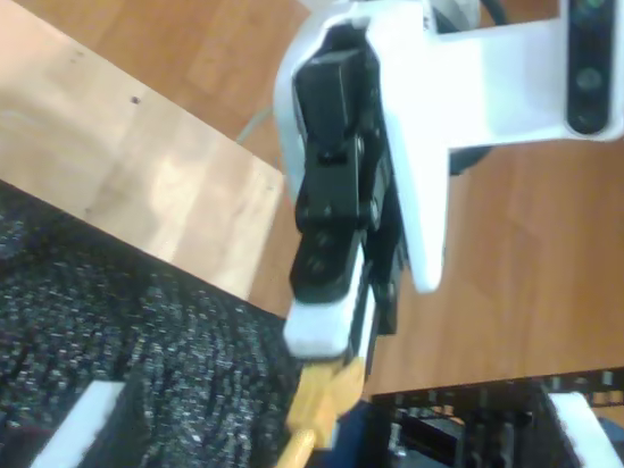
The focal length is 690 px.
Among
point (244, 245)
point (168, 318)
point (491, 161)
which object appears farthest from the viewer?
point (491, 161)

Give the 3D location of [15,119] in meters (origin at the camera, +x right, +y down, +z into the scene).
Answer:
(-0.249, -0.096, 0.596)

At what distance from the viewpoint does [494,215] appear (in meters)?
2.306

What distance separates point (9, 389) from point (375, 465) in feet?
1.179

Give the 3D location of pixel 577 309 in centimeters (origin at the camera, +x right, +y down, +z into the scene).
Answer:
(96.1, 27.3, 248.0)

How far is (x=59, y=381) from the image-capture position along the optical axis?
481mm

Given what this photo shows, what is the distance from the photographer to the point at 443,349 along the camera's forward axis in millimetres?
2004

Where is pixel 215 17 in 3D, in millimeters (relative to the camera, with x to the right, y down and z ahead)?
(-248, -559, 1800)

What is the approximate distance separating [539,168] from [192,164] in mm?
2085

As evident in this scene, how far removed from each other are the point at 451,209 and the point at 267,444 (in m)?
1.691

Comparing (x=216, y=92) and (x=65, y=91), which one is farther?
(x=216, y=92)

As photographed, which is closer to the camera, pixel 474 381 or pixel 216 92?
pixel 216 92

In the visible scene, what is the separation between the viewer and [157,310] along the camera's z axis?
53.3 cm

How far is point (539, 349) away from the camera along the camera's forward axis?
7.496 ft

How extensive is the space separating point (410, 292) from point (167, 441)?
4.946 ft

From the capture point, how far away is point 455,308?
6.810ft

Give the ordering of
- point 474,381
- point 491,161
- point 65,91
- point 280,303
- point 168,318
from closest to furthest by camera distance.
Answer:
point 168,318 < point 65,91 < point 280,303 < point 474,381 < point 491,161

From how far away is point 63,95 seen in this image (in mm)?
628

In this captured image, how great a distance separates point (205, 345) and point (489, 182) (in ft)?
6.322

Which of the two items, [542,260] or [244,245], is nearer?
[244,245]

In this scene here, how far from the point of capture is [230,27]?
1.822 meters

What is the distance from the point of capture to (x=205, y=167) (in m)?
0.709

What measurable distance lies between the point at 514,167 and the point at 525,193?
10.2cm
